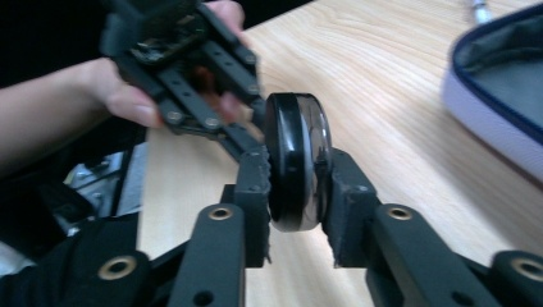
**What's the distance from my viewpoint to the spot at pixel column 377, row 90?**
212 millimeters

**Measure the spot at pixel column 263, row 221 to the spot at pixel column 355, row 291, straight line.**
70 millimeters

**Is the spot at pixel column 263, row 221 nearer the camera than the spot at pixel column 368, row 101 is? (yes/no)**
yes

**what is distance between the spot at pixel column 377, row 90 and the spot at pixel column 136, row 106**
169 millimeters

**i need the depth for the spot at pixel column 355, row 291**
119 millimeters

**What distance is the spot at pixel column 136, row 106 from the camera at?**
168 millimeters

